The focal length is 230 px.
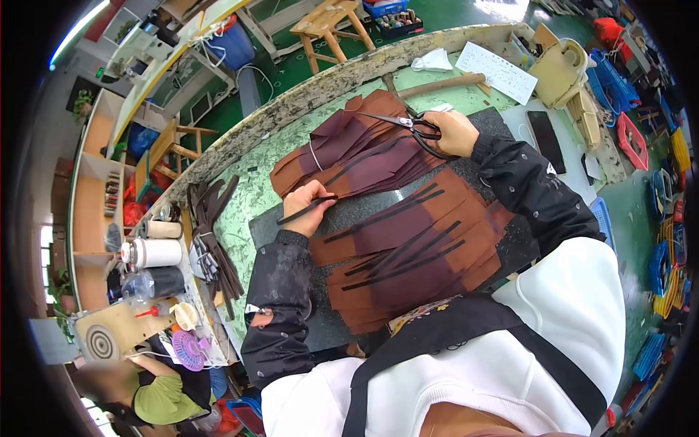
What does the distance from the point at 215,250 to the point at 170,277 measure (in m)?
0.199

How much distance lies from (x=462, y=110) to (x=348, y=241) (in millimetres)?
393

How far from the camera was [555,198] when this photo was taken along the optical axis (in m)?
0.222

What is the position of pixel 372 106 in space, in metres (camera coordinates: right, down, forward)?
(0.031, -0.245, 0.439)

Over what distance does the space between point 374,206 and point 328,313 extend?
0.238 meters

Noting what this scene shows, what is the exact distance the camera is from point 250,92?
117.5 cm

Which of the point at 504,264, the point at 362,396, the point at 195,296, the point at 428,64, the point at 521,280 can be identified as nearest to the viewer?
the point at 362,396

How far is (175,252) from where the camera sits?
53.6 cm

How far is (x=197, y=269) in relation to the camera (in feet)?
1.619

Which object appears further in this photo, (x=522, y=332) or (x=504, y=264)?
(x=504, y=264)

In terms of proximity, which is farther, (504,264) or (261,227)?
(261,227)

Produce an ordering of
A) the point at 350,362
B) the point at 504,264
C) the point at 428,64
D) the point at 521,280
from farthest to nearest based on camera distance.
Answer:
the point at 428,64 → the point at 504,264 → the point at 350,362 → the point at 521,280

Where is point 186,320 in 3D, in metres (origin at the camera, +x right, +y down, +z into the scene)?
(-0.491, 0.288, 0.455)

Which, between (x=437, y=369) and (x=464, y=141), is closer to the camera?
(x=437, y=369)

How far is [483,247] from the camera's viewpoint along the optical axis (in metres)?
0.371

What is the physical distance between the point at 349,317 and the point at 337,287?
0.220 feet

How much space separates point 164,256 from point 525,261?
37.57 inches

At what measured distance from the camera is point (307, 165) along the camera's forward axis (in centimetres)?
44.2

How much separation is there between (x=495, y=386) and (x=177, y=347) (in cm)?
68.7

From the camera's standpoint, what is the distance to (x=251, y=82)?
1.184 metres

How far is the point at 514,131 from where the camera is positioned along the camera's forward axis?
0.379m

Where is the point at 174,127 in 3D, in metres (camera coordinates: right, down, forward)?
(-1.210, -0.609, 1.010)

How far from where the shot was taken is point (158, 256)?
47.4 centimetres
